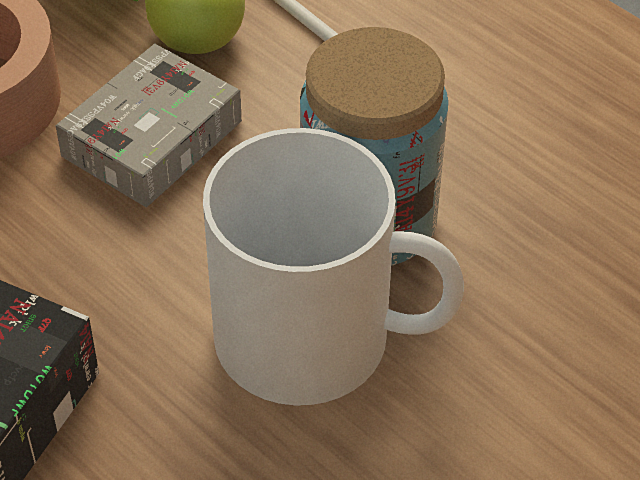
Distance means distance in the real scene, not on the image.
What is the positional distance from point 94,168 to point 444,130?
0.685 ft

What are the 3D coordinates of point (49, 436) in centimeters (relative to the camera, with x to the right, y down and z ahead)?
(-13.2, 9.6, 75.1)

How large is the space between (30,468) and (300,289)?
0.540 ft

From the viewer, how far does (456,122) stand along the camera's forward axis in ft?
2.949

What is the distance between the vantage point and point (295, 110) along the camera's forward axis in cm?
90.5

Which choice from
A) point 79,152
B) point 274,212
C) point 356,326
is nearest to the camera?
point 356,326

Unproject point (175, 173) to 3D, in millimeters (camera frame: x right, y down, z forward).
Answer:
(-81, -37, 862)

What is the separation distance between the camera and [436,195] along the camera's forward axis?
0.809 metres

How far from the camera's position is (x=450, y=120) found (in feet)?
2.952

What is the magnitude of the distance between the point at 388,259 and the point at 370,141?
0.062 m

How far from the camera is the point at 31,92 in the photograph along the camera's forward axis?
2.834 feet

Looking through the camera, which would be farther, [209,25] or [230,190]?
[209,25]

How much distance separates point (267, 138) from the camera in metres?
0.743

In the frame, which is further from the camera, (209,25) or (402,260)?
(209,25)

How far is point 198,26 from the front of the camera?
0.898 m

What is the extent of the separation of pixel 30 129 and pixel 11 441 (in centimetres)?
23.0

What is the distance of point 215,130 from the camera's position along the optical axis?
2.876ft

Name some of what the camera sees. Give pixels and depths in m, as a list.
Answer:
- mug (309, 223): 0.796 m
